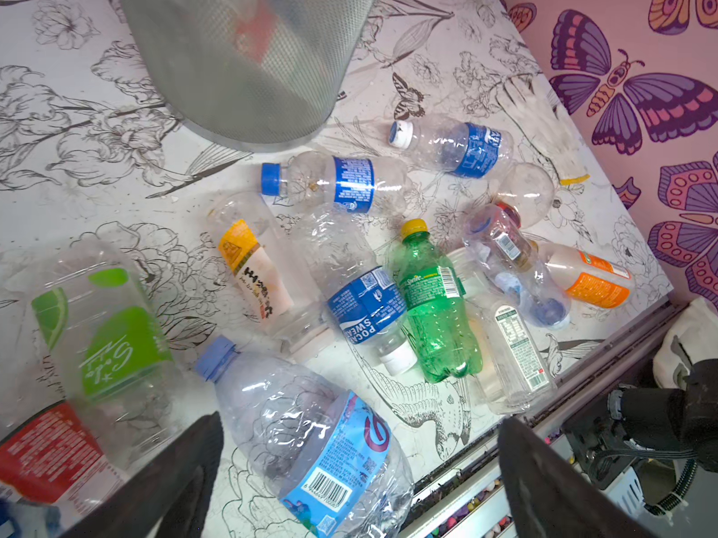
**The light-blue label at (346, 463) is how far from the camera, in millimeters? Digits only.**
238

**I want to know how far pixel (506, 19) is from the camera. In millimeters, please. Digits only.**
625

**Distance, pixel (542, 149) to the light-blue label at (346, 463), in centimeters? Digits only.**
54.4

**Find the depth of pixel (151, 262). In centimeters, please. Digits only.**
27.8

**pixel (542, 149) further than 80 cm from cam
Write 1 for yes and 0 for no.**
0

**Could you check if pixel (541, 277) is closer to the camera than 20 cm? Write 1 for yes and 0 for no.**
0

